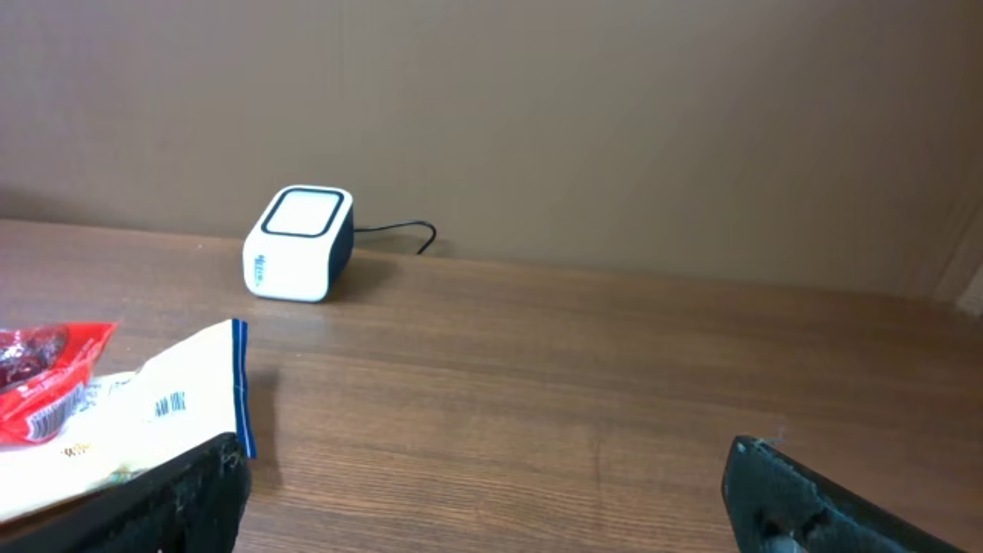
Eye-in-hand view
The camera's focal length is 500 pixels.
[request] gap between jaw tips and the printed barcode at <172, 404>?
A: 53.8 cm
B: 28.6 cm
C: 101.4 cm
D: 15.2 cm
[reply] B
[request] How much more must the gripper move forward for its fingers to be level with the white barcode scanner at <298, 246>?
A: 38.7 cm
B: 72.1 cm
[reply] A
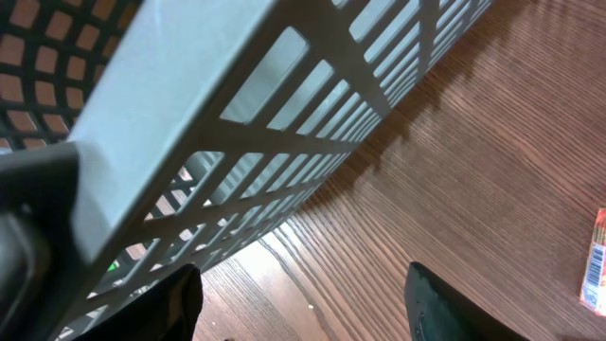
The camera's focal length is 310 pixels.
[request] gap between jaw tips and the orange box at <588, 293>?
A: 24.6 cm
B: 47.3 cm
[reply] A
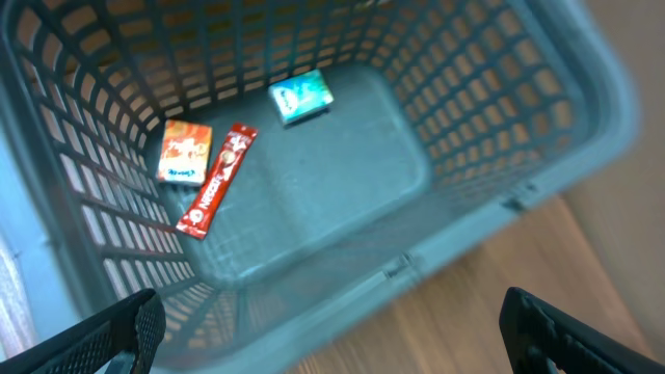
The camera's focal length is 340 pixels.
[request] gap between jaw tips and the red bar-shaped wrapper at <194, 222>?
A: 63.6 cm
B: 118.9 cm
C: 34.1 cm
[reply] C
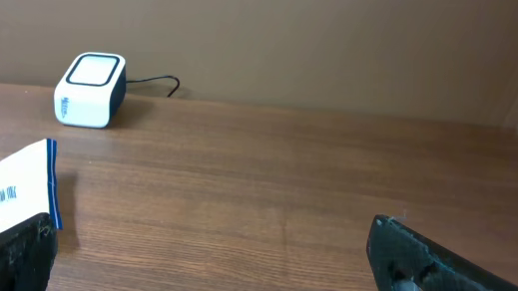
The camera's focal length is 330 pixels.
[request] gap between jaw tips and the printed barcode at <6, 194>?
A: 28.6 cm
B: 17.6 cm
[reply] A
